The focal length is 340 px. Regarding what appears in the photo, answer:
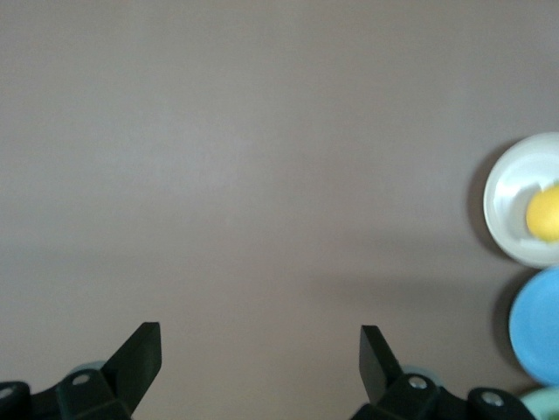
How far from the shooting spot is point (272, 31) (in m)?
0.527

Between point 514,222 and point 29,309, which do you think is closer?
point 514,222

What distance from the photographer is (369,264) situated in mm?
544

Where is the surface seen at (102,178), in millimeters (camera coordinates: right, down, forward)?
(-295, -59, 553)

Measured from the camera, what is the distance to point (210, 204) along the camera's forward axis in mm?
548

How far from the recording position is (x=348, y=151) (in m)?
0.534

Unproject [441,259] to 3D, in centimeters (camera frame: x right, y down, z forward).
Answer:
(25.5, 7.3, 54.0)

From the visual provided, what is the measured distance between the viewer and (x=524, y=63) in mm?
515

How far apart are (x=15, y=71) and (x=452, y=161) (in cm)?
71.7

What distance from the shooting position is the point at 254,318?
557mm

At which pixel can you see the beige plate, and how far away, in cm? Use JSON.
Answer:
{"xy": [512, 206], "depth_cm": 52.0}

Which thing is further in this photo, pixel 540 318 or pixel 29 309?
pixel 29 309

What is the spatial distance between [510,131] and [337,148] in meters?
0.270

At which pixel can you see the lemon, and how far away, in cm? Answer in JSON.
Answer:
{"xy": [545, 213], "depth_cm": 48.7}

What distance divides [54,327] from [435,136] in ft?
2.313

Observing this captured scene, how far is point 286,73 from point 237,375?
49.9 cm

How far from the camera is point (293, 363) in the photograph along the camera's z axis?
22.04 inches

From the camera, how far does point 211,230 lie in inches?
21.67
